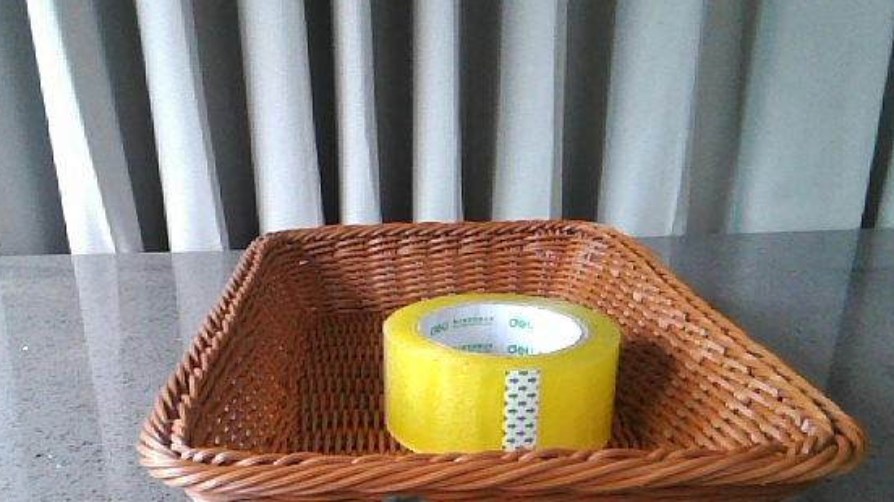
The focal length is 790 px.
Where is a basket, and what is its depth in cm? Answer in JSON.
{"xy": [280, 475], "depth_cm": 24.3}
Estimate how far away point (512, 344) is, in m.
0.418
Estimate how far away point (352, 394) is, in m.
0.435
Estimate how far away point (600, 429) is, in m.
0.359
